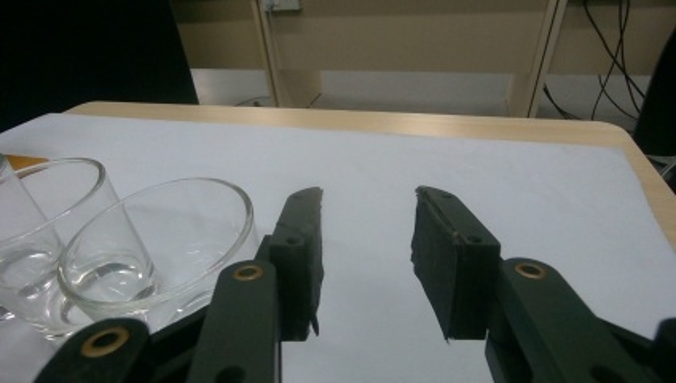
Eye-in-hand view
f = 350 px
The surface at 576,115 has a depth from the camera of 171.4 centimeters.
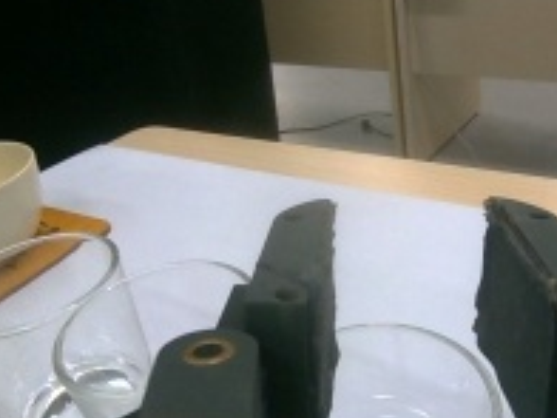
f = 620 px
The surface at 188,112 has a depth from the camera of 153.2 centimeters.
